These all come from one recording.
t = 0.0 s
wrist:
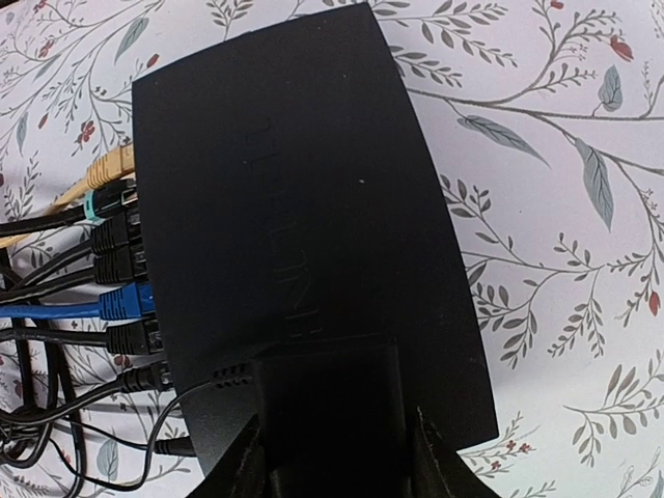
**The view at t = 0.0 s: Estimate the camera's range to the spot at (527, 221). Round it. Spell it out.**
twelve centimetres

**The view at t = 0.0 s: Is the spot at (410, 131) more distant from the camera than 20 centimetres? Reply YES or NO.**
NO

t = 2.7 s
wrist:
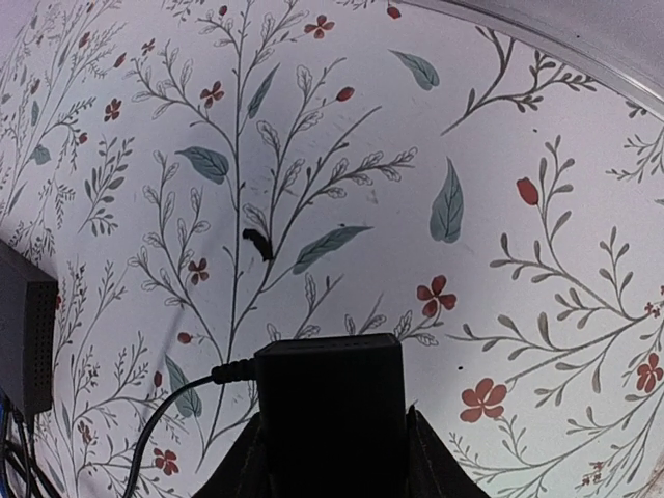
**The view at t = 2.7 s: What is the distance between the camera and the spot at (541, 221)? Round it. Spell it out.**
twelve centimetres

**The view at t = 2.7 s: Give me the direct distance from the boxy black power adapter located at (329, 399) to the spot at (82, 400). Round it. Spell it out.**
twenty centimetres

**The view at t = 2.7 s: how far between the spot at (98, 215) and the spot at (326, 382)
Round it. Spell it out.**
eighteen centimetres

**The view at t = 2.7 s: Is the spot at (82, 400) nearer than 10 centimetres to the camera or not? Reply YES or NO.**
NO

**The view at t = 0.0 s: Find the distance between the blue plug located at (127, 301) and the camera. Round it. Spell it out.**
twelve centimetres

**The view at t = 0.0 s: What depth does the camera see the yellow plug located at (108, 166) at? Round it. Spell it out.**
twelve centimetres

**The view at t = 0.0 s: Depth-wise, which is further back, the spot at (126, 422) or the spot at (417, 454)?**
the spot at (126, 422)

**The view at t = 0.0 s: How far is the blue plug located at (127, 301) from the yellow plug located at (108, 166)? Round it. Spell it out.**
six centimetres

